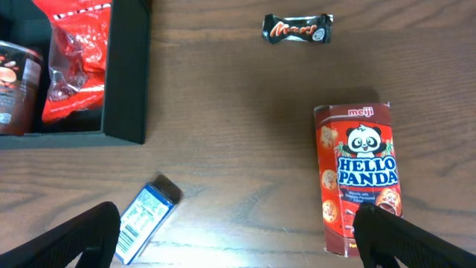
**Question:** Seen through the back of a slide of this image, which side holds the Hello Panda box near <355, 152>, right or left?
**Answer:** left

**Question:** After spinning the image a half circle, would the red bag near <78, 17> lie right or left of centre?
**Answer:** right

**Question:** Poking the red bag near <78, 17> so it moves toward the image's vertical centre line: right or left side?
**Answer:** left

